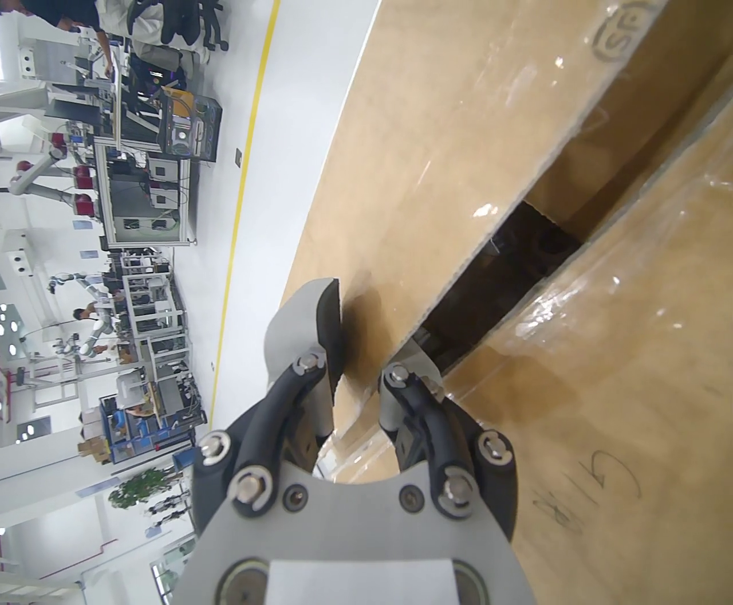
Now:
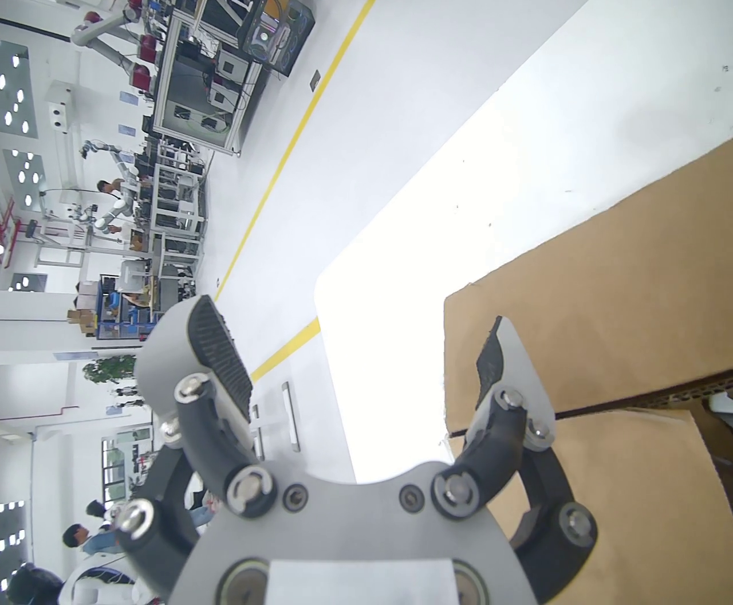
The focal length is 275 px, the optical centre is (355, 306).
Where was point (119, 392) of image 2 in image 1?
[152, 510]
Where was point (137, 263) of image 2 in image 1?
[132, 375]
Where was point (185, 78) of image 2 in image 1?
[125, 193]
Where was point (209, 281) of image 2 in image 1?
[204, 368]
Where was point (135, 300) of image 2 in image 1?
[139, 412]
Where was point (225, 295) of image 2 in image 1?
[223, 376]
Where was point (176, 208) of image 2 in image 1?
[153, 310]
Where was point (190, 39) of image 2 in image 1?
[120, 157]
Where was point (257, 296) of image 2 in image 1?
[251, 366]
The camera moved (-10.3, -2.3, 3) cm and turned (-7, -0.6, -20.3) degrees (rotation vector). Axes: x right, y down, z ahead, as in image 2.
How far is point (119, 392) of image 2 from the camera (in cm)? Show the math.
Match in image 1: (152, 510)
Lens distortion: too large to triangulate
Depth ≈ 500.2 cm
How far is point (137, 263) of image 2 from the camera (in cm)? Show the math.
Match in image 1: (132, 375)
Lens distortion: too large to triangulate
Depth ≈ 412.1 cm
